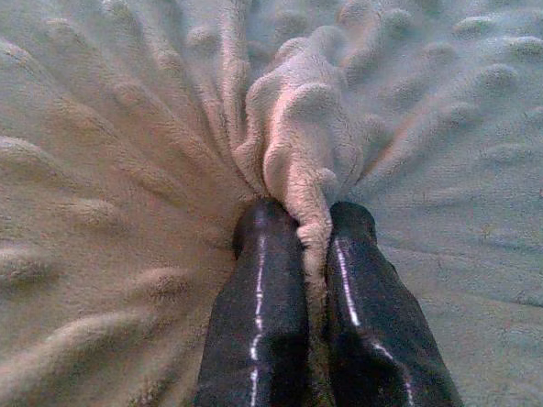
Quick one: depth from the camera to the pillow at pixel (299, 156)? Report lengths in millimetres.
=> I'd say 82 millimetres.
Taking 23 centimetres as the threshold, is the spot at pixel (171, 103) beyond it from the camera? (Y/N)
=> N
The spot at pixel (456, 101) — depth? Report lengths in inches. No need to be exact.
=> The camera is 4 inches from the spot at pixel (456, 101).
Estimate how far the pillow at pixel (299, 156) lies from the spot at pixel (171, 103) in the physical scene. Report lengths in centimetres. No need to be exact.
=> Around 4 centimetres.
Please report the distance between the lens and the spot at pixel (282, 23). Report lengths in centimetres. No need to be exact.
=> Approximately 12 centimetres.
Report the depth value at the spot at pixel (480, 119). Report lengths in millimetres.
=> Roughly 112 millimetres.
